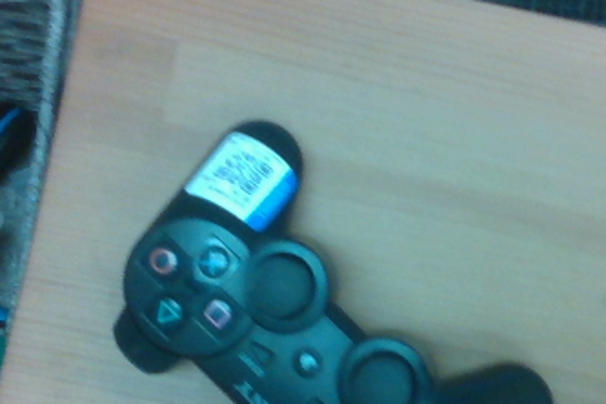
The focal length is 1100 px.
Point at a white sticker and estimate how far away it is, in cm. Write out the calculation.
Pixel: (244, 177)
Endpoints: (211, 156), (280, 210)
Size in pixels = √((280 − 211)² + (210 − 156)²) = 88 px
Physical size ≈ 3.1 cm
Distance from the camera = focal length × physical size / size in pixels = 1100 × 3.1 / 88 = 38.8 cm
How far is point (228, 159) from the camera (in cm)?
38.2
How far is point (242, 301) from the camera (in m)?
0.36
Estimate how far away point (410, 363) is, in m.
0.36
